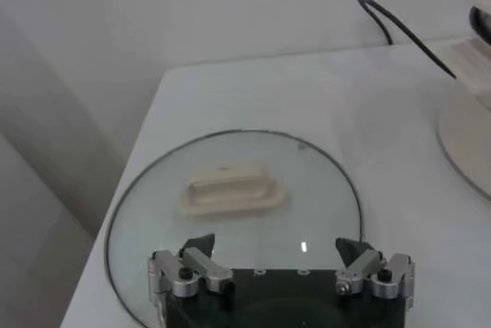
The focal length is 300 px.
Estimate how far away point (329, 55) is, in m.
0.578
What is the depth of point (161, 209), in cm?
35.0
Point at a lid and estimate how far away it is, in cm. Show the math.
Position in the image: (278, 206)
Edge pixels: (105, 261), (346, 175)
Apparent size = √((346 − 105)² + (261 − 175)²) = 256 px
Actual size ≈ 28.4 cm
Depth = focal length × actual size / apparent size = 300 × 28.4 / 256 = 33.3 cm
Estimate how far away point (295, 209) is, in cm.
33.6
